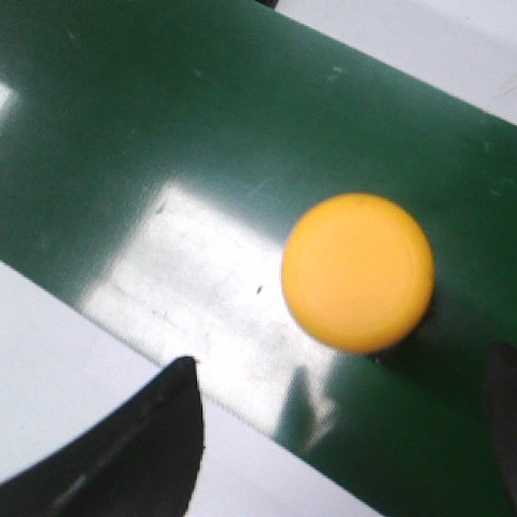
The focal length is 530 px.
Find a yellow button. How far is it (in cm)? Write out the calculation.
Position in the image: (358, 259)
Edge pixels: (336, 347), (380, 197)
Size in the image = √((380 − 336)² + (347 − 197)²) = 156 px
Actual size ≈ 3.8 cm
Distance = focal length × actual size ÷ size in the image = 530 × 3.8 ÷ 156 = 12.9 cm
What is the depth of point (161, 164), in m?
0.22
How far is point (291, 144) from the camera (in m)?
0.22
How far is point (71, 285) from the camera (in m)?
0.22
